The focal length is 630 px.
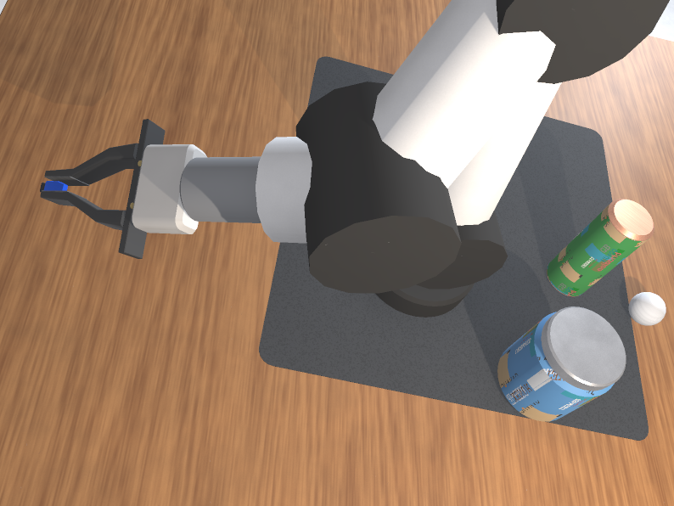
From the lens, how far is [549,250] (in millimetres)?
781

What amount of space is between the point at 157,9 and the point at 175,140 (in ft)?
0.746

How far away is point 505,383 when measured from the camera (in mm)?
649

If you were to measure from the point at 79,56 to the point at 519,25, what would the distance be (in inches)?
23.29

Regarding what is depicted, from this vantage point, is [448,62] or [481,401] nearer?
[448,62]

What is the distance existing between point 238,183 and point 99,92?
15.75 inches

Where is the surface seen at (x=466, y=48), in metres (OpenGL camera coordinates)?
(0.077, 0.121, -0.372)

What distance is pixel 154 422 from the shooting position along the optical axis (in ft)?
1.848

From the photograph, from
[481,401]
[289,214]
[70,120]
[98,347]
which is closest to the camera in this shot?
[289,214]

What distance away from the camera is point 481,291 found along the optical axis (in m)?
0.724

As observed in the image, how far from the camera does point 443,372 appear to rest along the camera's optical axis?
65.8cm

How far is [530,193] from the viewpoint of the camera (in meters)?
0.825

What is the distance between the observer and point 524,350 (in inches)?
24.35

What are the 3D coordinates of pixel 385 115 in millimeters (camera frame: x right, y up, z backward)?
(30, 86, -390)

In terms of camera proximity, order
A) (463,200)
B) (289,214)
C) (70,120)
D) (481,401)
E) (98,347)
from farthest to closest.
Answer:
1. (70,120)
2. (481,401)
3. (98,347)
4. (463,200)
5. (289,214)

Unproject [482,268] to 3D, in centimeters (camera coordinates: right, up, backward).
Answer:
(14.5, -1.6, -62.3)

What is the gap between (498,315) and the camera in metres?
0.712

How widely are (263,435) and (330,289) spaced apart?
0.568ft

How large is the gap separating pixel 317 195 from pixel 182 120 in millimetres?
417

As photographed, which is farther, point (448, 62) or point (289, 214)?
point (289, 214)

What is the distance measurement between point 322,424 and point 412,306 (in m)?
0.157

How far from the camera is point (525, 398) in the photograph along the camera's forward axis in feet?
2.060
